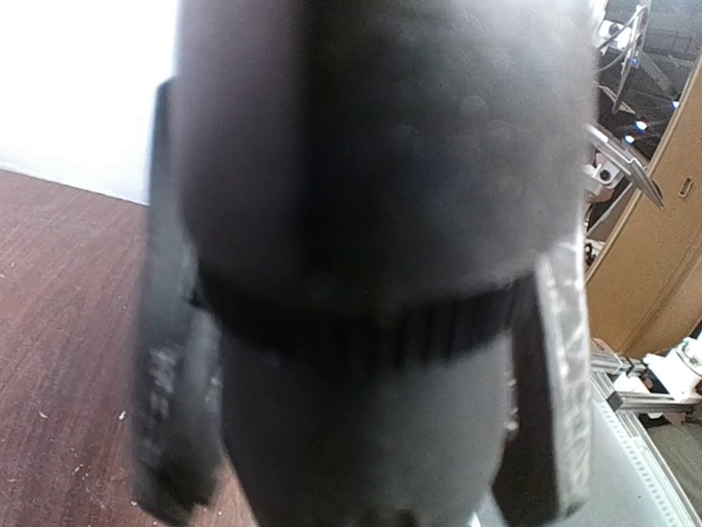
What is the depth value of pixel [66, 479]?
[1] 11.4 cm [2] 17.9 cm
[2]
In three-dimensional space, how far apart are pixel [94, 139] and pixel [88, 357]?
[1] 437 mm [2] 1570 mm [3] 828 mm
[1]
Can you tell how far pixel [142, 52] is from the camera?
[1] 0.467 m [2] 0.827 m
[1]
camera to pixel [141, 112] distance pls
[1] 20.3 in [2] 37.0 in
[1]
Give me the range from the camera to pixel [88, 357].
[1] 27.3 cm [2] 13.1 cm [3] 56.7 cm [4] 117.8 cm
[1]
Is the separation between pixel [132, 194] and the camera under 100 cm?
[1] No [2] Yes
[2]
